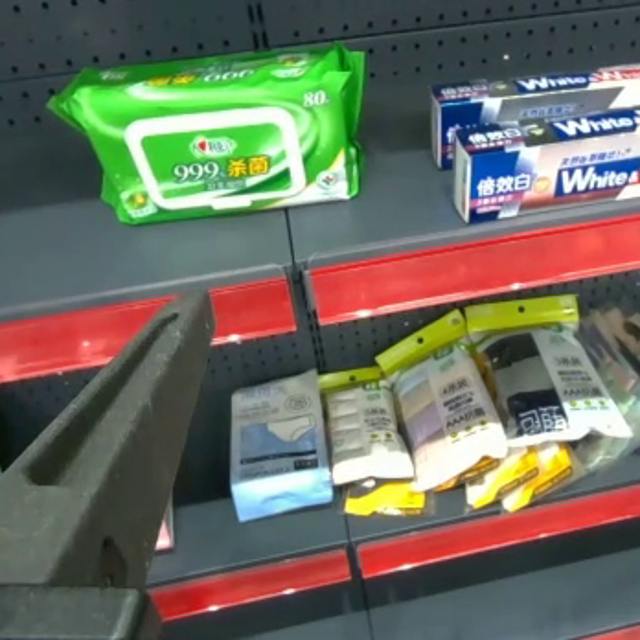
In reality, the green wipes pack at (219, 131) is eleven centimetres wide.
In the real world, the longest dimension of the green wipes pack at (219, 131) is about eighteen centimetres.
The green wipes pack at (219, 131) appears at a camera distance of forty-two centimetres.
